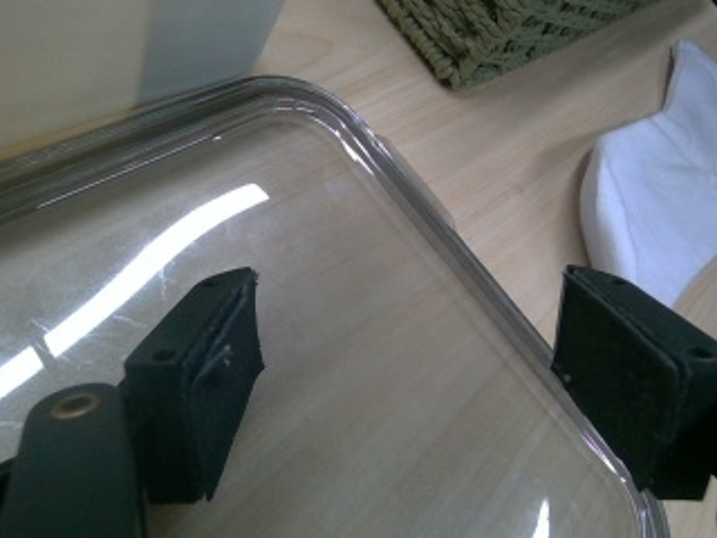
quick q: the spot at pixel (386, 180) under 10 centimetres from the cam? No
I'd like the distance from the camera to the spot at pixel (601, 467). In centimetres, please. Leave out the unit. 15.6
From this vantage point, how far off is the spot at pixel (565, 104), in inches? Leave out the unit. 9.5
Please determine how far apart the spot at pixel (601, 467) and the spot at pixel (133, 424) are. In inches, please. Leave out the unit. 5.9
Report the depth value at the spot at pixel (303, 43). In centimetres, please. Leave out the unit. 17.6
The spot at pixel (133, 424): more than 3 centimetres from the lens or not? Yes
